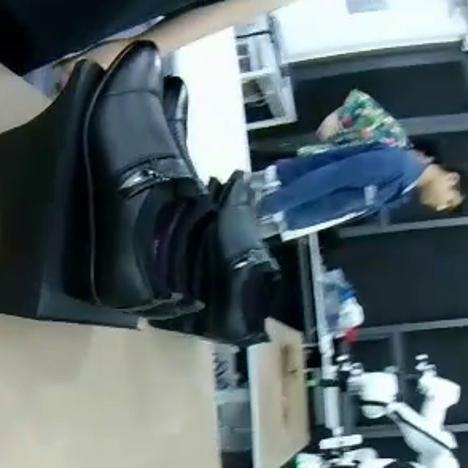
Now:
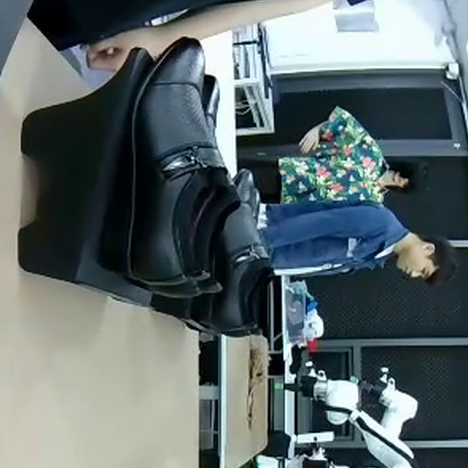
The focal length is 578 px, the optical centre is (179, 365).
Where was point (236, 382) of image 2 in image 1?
[267, 383]
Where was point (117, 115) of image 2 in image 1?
[67, 135]
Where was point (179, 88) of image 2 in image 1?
[134, 97]
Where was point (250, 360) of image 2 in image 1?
[283, 358]
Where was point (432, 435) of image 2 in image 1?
out of view
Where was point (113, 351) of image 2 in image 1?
[107, 375]
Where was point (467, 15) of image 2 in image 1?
out of view
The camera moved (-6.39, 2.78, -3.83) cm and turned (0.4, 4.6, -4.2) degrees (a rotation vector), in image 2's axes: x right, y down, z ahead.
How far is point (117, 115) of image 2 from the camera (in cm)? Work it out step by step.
Match in image 1: (67, 135)
Lens distortion: too large to triangulate
Depth by eye: about 50.5 cm
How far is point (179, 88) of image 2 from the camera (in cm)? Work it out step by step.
Match in image 1: (134, 97)
Lens distortion: too large to triangulate
Depth by eye: about 53.5 cm
